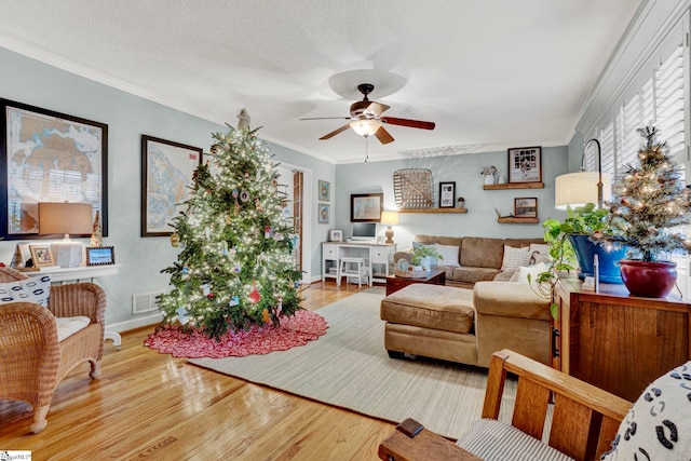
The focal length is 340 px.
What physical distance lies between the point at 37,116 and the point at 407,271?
392cm

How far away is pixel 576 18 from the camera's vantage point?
2.22 m

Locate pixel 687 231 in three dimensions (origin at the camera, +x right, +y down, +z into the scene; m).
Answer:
(1.65, 0.01, 1.63)

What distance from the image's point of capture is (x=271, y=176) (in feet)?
11.2

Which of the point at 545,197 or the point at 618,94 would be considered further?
the point at 545,197

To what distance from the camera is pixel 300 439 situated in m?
1.77

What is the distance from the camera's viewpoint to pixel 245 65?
2912 millimetres

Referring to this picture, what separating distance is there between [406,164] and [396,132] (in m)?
1.56

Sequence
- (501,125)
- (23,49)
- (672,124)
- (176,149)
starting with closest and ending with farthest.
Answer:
1. (672,124)
2. (23,49)
3. (176,149)
4. (501,125)

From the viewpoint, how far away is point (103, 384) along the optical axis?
2350 mm

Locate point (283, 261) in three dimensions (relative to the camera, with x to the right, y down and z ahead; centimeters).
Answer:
(-63, 32, 343)

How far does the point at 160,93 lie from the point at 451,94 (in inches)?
120

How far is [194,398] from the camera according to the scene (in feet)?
7.16

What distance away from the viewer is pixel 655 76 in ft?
7.09

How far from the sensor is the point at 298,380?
2.42 meters

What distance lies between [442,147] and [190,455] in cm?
550

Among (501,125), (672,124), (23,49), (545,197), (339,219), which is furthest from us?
(339,219)

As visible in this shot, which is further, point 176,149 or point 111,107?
point 176,149

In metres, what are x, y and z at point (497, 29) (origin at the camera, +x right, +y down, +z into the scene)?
(1.06, -1.40, 2.36)

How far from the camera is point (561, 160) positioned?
5.32m

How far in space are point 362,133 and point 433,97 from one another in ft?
2.99

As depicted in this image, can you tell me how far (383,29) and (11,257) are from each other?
10.9ft

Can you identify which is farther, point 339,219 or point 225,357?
point 339,219
